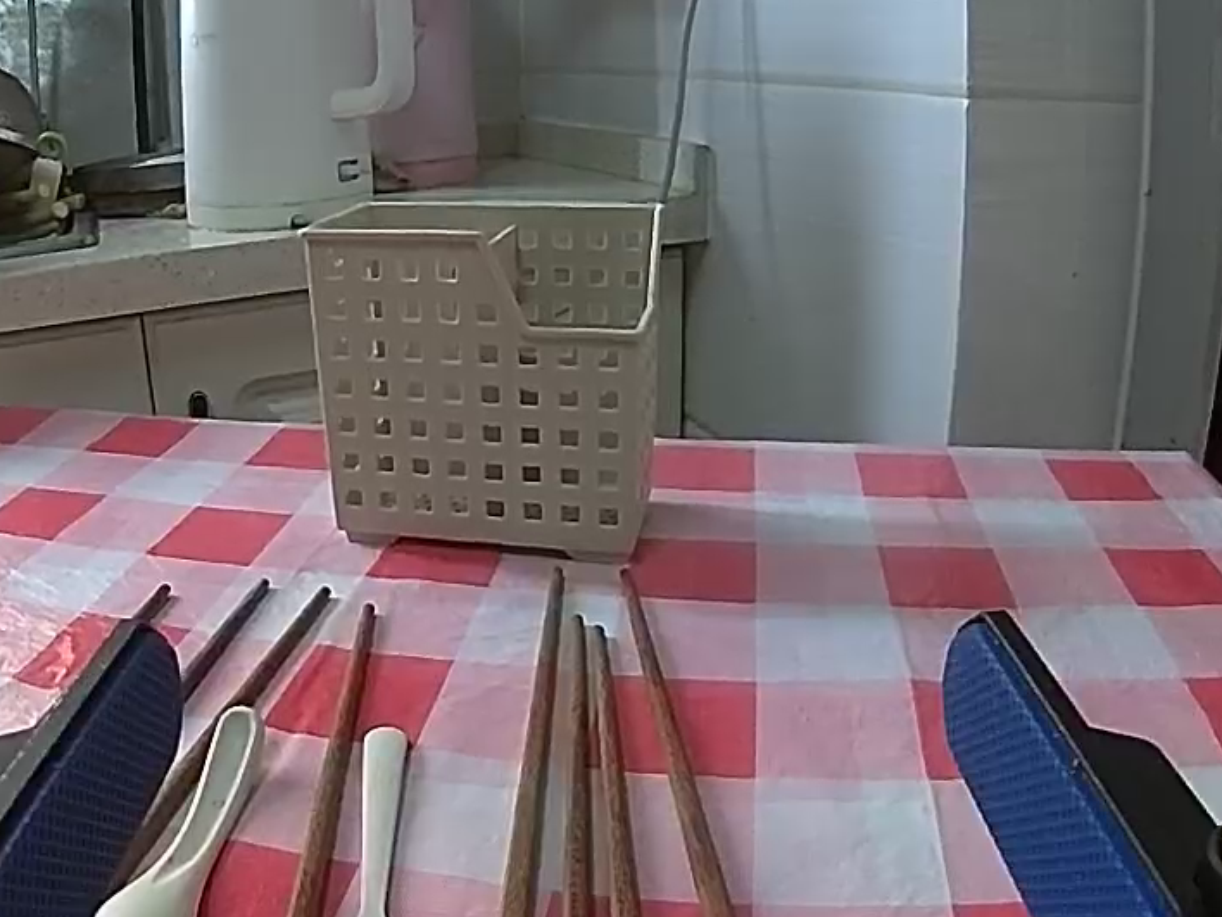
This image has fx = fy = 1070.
(1) Planning a pinch grasp on the perforated basket: how wide is it? Give it in millimetres. Reply in plain English.
Solution: I'd put it at 151 mm.
